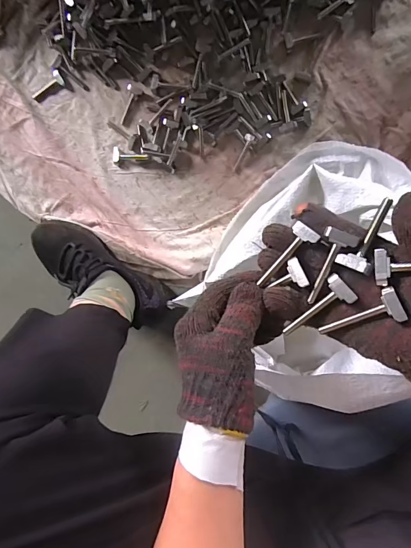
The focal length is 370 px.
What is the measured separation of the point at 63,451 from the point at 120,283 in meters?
0.283

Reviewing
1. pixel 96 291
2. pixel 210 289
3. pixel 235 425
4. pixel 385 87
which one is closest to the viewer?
pixel 235 425

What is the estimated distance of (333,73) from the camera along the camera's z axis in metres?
0.554

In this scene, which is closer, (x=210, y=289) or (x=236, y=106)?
(x=210, y=289)

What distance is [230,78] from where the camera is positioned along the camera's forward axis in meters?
0.573

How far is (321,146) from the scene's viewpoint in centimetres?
37.6

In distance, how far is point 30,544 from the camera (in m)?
0.242

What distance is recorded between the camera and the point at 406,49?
21.28 inches

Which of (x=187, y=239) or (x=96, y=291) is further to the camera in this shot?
(x=187, y=239)

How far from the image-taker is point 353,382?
32.7 cm

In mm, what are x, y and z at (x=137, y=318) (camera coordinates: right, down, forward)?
(-95, 62, 514)

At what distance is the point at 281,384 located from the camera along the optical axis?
36.1 cm

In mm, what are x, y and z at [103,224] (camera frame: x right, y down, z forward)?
(-167, -81, 605)

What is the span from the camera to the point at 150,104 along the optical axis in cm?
58.2

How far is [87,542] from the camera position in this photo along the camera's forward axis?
25.9cm

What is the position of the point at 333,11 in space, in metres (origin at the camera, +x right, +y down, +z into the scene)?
(0.187, -0.383, 0.540)

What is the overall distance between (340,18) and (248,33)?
134 millimetres

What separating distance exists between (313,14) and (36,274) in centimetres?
63.4

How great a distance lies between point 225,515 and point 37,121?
2.007 feet

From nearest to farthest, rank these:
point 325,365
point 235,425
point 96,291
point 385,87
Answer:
1. point 235,425
2. point 325,365
3. point 96,291
4. point 385,87

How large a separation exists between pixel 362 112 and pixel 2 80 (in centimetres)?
56.9

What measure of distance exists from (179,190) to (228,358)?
1.277ft

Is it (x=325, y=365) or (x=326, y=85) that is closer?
(x=325, y=365)
